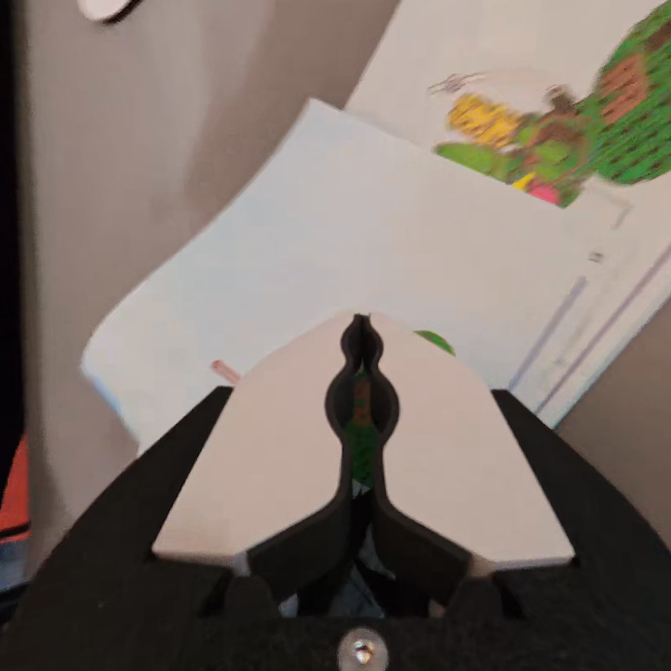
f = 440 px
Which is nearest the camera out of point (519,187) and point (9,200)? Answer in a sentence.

Depth-wise, of point (519,187) and point (9,200), the nearer is point (519,187).

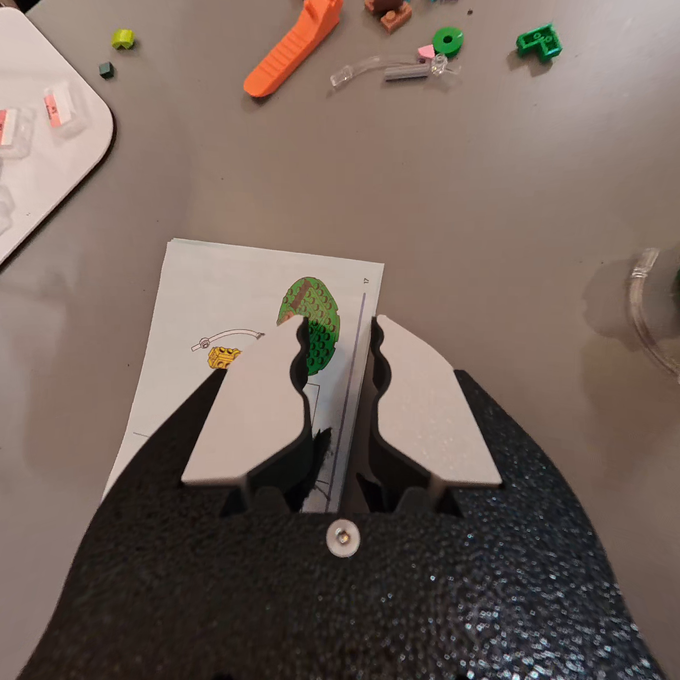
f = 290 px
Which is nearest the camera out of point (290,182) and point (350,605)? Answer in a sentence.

Depth-wise, of point (290,182) and point (350,605), the nearer is point (350,605).

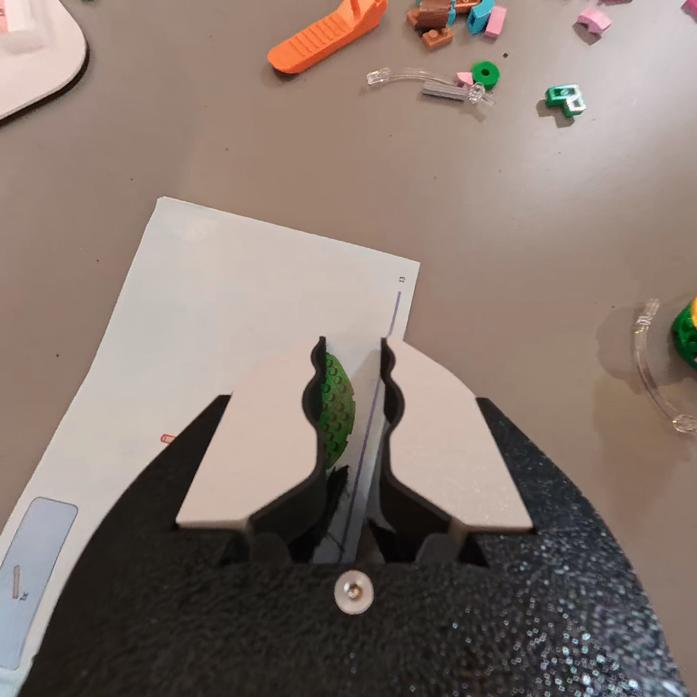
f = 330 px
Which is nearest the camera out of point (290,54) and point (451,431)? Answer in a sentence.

Depth-wise, of point (290,54) and point (451,431), the nearer is point (451,431).

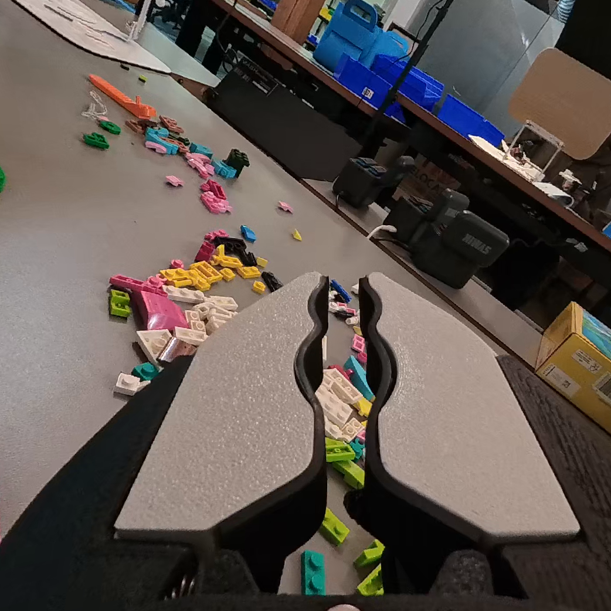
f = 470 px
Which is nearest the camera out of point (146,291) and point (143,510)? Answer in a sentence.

Depth-wise, of point (146,291) and point (143,510), the nearer is point (143,510).

